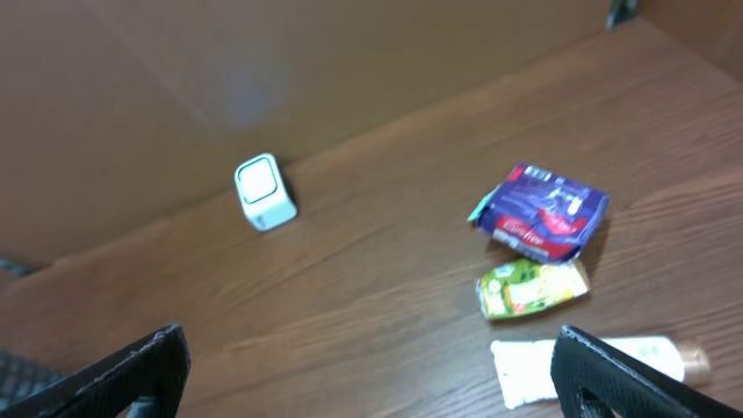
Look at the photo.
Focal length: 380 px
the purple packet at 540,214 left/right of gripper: Right.
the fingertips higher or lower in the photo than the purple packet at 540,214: Lower.
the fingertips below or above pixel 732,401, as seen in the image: Above.
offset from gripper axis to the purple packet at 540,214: Right 0.214 m; down 0.133 m.
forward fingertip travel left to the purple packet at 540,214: 0.357 m.
